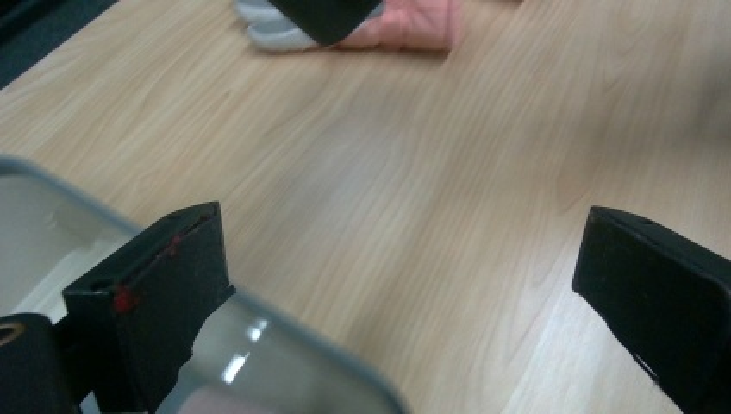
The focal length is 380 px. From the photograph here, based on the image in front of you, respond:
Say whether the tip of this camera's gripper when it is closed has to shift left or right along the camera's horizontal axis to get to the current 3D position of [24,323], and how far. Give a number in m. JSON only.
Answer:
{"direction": "left", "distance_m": 0.063}

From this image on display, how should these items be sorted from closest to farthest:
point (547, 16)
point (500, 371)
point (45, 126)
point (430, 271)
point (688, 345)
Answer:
point (688, 345) → point (500, 371) → point (430, 271) → point (45, 126) → point (547, 16)

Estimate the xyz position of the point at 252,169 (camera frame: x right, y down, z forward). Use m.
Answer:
(-0.087, -0.029, 0.286)

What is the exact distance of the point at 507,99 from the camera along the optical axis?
1.011 feet

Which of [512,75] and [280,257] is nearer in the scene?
[280,257]

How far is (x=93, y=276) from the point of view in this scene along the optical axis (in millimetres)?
60

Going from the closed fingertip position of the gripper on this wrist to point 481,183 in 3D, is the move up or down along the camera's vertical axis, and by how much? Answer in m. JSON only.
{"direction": "up", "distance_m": 0.025}

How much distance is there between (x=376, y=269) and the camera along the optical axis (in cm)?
24.6

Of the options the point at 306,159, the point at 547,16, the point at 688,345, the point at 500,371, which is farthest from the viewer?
the point at 547,16

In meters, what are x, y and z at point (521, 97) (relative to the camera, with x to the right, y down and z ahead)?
(0.129, -0.091, 0.309)

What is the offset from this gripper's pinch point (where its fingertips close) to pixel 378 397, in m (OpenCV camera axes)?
(-0.005, 0.063, 0.025)

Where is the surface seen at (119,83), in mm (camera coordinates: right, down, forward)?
(-223, -112, 337)

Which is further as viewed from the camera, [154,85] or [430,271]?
[154,85]

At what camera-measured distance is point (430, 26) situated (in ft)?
1.001

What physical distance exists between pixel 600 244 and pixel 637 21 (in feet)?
1.236

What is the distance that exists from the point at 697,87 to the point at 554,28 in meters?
0.125

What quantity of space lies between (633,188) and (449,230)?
5.43 inches

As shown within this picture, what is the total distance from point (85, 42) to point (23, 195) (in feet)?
0.779

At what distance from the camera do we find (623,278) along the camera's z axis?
0.077 metres

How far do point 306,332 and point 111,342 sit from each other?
17.9 centimetres

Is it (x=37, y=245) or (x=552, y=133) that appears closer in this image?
(x=37, y=245)

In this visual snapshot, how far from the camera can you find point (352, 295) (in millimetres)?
239

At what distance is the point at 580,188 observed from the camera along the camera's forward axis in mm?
267

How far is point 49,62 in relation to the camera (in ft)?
1.161

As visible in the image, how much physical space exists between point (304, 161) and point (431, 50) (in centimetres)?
15.9

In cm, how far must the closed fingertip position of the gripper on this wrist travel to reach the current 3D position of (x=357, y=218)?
15.1

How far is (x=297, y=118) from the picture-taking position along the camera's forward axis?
30.9 cm
